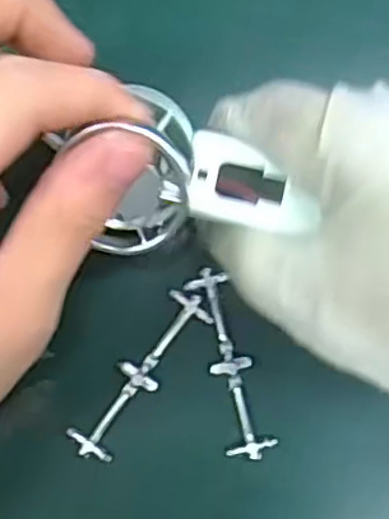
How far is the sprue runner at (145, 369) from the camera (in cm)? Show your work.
Opposite edges: (200, 295), (79, 456)
Actual size ~ 7.4 cm
Size in the image = sqrt((200 - 79)**2 + (456 - 295)**2) = 201 px
Focal length ~ 750 px
Depth = focal length * actual size / size in the image = 750 * 7.4 / 201 = 27.6 cm
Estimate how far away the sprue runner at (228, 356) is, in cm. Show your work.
Opposite edges: (205, 267), (255, 460)
Actual size ~ 7.4 cm
Size in the image = sqrt((255 - 205)**2 + (460 - 267)**2) = 199 px
Depth = focal length * actual size / size in the image = 750 * 7.4 / 199 = 27.9 cm
